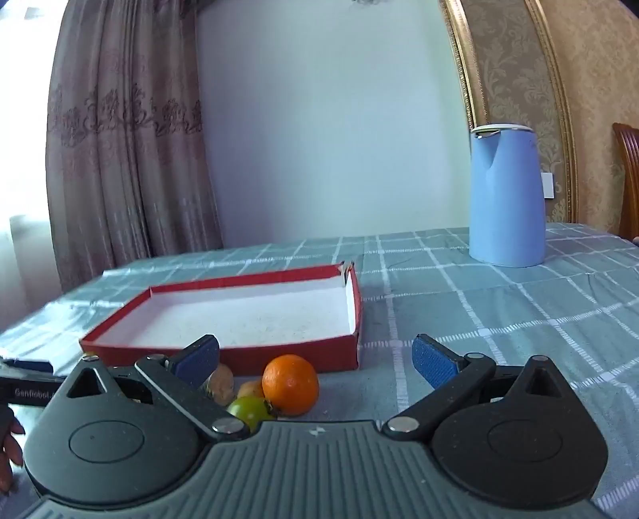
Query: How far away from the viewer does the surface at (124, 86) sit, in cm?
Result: 87.9cm
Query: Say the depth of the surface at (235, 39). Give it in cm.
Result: 113.8cm
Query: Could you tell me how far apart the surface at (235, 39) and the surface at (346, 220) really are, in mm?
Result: 1088mm
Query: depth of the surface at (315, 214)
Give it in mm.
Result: 1275mm
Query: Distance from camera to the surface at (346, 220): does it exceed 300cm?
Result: No
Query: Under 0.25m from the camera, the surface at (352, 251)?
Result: No
